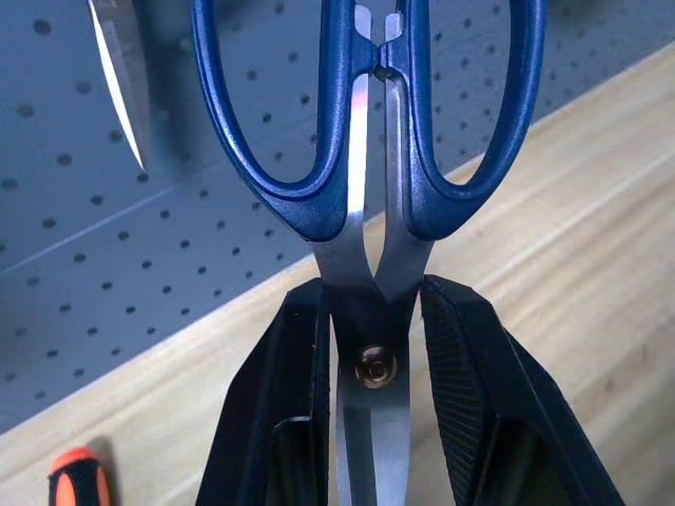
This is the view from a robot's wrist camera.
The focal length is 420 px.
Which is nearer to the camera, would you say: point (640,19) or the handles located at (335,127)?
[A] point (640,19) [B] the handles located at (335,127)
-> B
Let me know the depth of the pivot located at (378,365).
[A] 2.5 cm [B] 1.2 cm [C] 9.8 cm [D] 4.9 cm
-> C
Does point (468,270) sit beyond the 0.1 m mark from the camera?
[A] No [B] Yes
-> B
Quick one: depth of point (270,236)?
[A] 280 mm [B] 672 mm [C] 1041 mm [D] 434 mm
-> A
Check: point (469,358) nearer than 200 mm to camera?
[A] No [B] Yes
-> B
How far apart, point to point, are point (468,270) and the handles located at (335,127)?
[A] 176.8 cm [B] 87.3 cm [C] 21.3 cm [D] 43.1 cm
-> C
